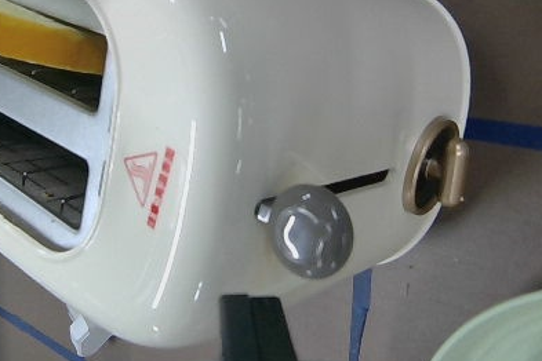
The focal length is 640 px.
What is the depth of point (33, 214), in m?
0.234
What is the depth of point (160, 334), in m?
0.188
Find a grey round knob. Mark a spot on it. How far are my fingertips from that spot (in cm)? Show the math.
Where the fingertips would meet: at (249, 335), depth ≈ 16.0 cm
Grey round knob: at (313, 230), depth ≈ 16.5 cm
Forward = object depth - fingertip depth = 16.5 - 16.0 = 0.5 cm
Right of the fingertips ≈ 1.7 cm
Down from the fingertips ≈ -2.5 cm
Total distance = √(forward² + right² + down²) = √(0.5² + 1.7² + (-2.5)²) = 3.1 cm
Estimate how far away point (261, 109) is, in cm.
16.8
